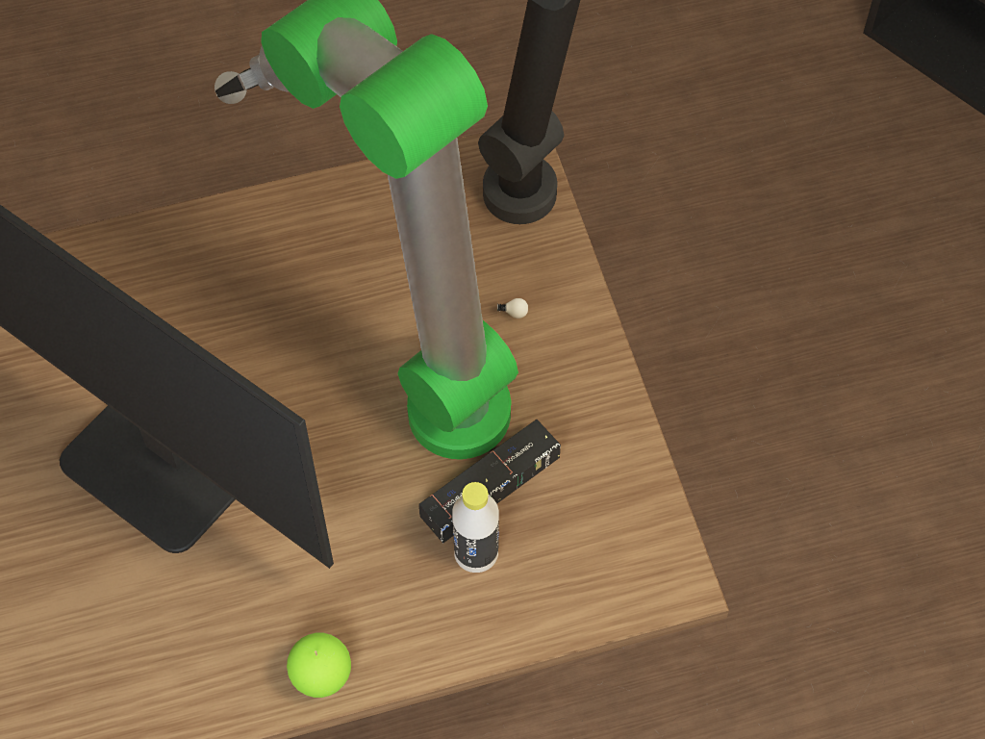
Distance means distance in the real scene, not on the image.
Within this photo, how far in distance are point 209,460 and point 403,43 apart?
1.654m

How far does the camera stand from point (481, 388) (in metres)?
2.151

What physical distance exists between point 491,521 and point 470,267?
1.013 feet

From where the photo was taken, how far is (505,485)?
2.194 metres

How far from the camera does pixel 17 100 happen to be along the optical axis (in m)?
3.455

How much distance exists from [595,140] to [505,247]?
1.048 meters

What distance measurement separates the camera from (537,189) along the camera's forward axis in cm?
240.9

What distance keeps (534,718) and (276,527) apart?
2.935 feet

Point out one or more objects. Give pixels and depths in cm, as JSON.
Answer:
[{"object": "bulb", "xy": [515, 308], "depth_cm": 233.6}, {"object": "bottle", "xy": [475, 529], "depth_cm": 206.9}]

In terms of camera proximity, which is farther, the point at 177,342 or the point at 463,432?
the point at 463,432

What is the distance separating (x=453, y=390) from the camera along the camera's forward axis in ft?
6.990

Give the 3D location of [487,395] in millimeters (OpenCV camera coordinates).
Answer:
(-7, 33, 2168)

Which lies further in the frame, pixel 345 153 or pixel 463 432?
pixel 345 153

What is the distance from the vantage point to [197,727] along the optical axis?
2079mm

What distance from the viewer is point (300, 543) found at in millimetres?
2074

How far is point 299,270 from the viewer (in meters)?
2.395

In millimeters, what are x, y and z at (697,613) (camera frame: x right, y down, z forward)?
(252, 300, 2150)
